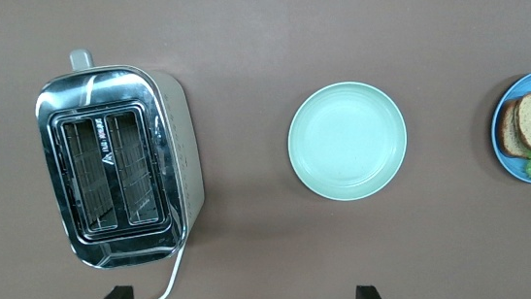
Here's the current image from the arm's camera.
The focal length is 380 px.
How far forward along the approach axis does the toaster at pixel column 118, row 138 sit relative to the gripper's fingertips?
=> 30.8 centimeters.
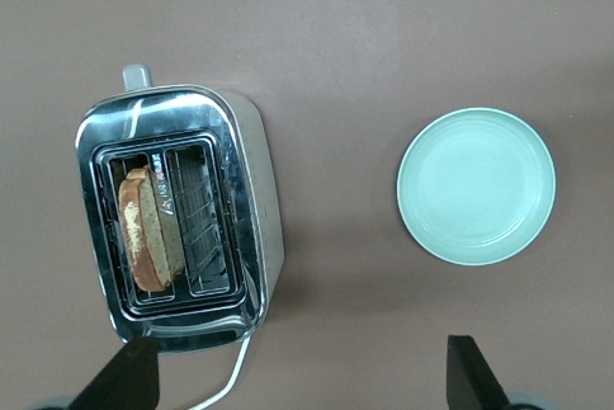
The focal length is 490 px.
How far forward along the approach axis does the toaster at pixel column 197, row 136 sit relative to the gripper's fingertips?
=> 28.1 centimeters.
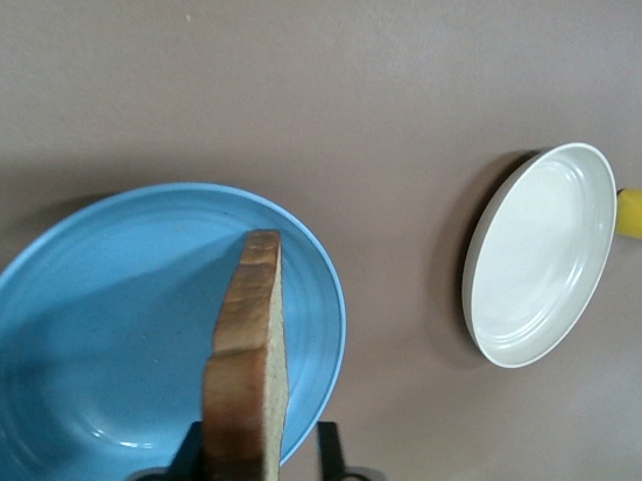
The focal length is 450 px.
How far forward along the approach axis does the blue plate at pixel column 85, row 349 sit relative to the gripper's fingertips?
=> 6.2 centimeters.
